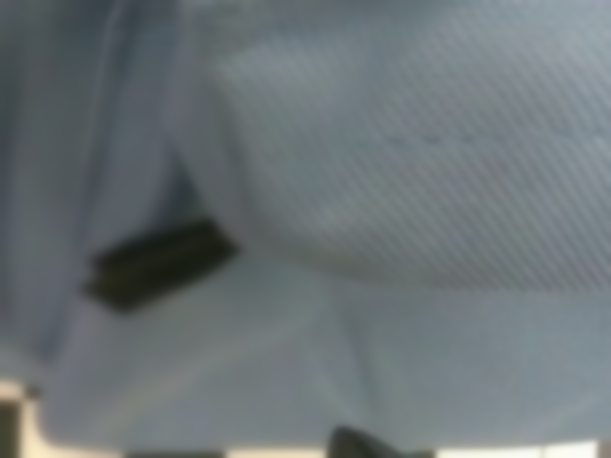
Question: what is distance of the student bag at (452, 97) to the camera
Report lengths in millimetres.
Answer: 103 millimetres

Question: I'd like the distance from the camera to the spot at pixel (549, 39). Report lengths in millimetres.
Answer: 105 millimetres

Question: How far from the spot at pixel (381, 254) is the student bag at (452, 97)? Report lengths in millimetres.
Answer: 19 millimetres

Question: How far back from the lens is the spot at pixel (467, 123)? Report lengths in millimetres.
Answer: 104 millimetres

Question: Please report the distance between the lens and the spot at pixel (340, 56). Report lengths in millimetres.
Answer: 97 millimetres

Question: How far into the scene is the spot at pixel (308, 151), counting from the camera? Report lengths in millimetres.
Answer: 100 millimetres

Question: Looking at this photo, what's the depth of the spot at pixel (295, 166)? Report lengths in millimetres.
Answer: 100 millimetres

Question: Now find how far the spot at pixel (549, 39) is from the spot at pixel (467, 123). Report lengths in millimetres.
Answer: 11 millimetres

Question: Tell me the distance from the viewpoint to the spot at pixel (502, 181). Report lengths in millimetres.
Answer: 108 millimetres

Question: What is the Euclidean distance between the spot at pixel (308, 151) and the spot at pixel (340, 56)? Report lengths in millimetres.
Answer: 10 millimetres

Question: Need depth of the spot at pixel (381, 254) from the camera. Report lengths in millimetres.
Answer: 110 millimetres

